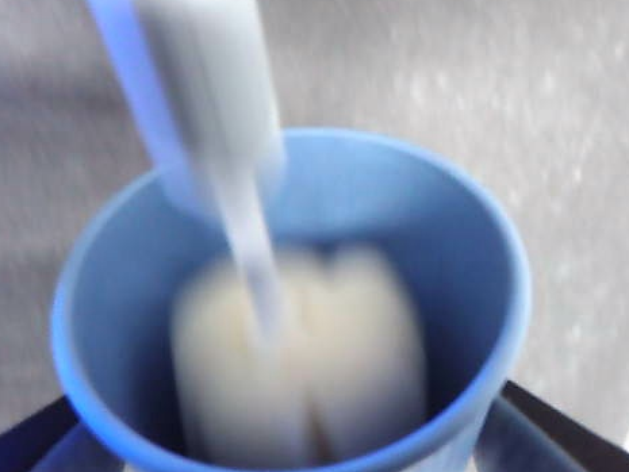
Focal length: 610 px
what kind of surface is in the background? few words a plain grey surface
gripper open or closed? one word Open
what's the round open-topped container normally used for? It's normally used for holding drinks or small items.
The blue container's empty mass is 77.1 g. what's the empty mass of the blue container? The blue container's empty mass is 77.1 g.
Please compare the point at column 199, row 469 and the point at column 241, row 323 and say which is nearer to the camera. That's the point at column 199, row 469.
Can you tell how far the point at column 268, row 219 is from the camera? About 130 mm from the camera.
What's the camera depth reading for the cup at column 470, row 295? Depth: 113 mm.
